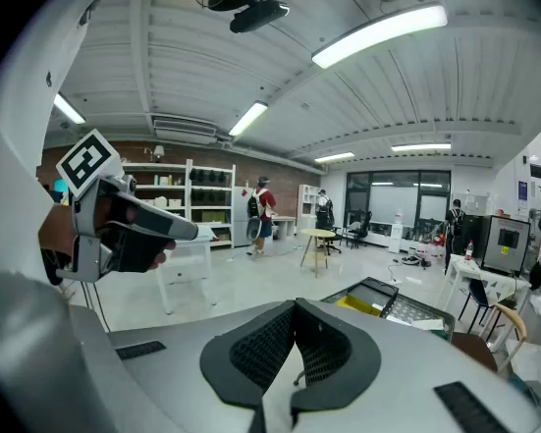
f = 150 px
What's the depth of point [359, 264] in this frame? 2.641 m
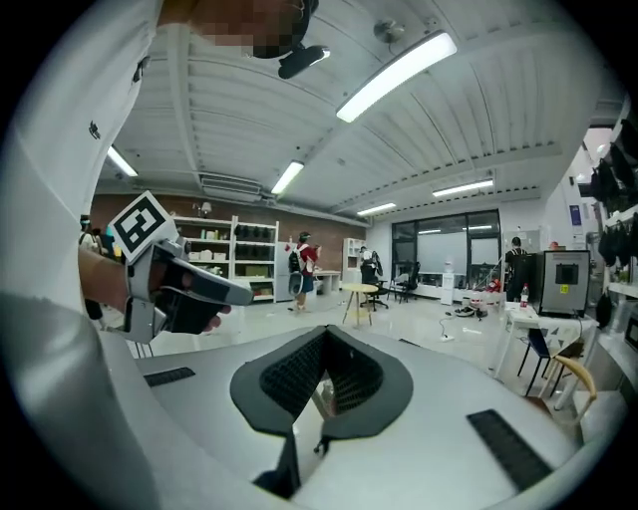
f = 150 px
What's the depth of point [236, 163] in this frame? 2.415 m
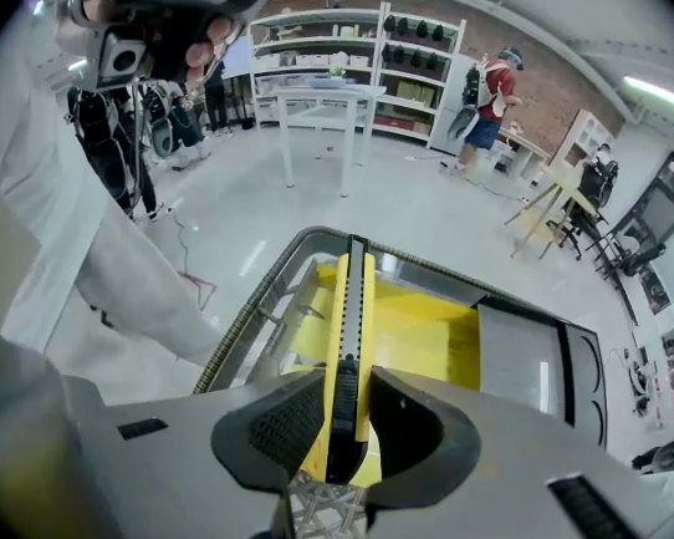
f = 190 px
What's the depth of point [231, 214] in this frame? 1.341 m
